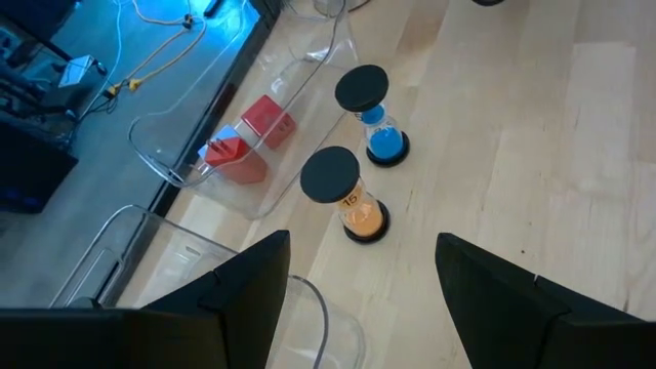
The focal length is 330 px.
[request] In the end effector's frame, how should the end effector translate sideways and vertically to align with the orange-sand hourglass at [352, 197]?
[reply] right 0.01 m / down 0.04 m
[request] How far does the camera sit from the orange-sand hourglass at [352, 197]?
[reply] 0.25 m
